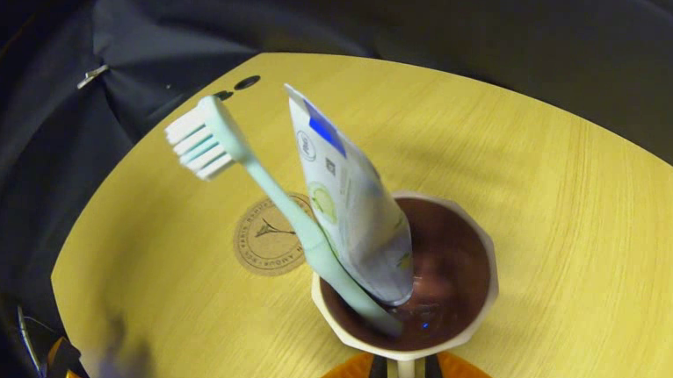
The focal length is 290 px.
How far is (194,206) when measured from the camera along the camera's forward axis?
1.023 feet

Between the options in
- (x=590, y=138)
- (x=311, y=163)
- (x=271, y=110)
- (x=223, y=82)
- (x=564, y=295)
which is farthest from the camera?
(x=223, y=82)

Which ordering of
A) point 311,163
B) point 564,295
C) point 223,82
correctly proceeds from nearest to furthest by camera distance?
point 311,163
point 564,295
point 223,82

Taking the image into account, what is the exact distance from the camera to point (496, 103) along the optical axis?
31.0 centimetres

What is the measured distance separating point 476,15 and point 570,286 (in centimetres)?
33.7

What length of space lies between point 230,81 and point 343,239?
605mm

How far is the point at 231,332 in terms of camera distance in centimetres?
19.9

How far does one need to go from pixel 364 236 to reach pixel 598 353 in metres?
0.214

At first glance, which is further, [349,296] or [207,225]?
[207,225]

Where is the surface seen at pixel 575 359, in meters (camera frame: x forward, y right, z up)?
(0.110, 0.165, -0.137)

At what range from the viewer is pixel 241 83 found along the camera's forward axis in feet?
1.737

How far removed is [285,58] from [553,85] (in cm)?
51.4

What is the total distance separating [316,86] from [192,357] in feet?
1.421

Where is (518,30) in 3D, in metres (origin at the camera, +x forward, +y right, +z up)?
(0.222, 0.184, 0.217)

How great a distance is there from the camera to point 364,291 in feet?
0.371

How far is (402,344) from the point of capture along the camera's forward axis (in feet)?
0.339

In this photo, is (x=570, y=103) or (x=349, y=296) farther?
(x=570, y=103)

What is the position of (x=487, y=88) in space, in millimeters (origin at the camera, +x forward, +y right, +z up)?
(335, 199, 170)

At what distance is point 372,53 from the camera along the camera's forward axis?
43.3 cm

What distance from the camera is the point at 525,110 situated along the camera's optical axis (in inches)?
11.41

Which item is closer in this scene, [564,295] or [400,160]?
[564,295]

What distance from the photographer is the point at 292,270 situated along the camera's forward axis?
225 mm
